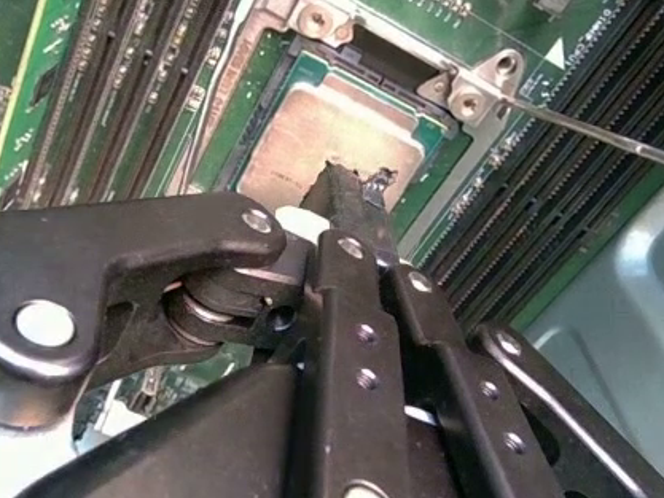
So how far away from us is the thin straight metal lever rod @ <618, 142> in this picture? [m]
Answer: Roughly 0.129 m.
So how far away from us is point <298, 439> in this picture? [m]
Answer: Roughly 0.072 m.
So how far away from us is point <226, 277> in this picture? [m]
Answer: Roughly 0.105 m.
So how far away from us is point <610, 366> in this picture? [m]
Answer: Roughly 0.184 m.
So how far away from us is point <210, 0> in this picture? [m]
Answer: Roughly 0.156 m.
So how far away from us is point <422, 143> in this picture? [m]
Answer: Roughly 0.176 m.
